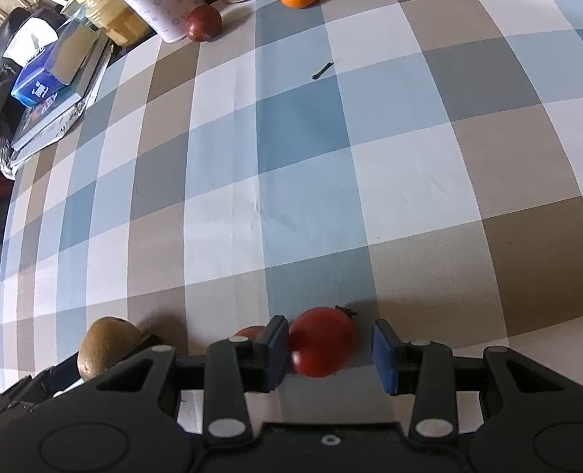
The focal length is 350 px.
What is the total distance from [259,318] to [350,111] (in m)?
0.146

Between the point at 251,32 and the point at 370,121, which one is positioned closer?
the point at 370,121

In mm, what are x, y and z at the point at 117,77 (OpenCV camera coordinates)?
(-229, -202, 383)

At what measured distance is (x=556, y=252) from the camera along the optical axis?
5.85 inches

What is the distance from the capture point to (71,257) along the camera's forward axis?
1.036 ft

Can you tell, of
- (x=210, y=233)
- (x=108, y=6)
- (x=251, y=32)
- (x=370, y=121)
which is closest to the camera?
(x=370, y=121)

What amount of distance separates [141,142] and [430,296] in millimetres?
284

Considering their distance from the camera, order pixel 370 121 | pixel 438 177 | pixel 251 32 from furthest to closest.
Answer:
pixel 251 32 > pixel 370 121 > pixel 438 177

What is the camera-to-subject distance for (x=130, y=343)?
215 millimetres

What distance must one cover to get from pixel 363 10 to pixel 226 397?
0.293 m

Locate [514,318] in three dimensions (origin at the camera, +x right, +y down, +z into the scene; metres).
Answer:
(0.113, 0.042, 0.150)

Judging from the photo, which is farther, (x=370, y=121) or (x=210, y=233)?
(x=210, y=233)

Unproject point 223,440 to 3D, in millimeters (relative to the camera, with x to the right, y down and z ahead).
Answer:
(-13, 35, 54)

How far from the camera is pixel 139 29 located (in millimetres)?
370

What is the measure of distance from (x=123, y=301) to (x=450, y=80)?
11.57 inches

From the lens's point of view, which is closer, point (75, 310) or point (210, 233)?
point (210, 233)

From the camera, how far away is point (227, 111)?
271 millimetres

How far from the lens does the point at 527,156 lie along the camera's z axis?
0.167 metres

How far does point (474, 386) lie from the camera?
0.082m

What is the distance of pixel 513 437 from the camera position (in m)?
0.045

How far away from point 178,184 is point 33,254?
266 mm

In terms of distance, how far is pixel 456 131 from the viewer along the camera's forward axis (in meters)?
0.189

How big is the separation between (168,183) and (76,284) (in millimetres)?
146
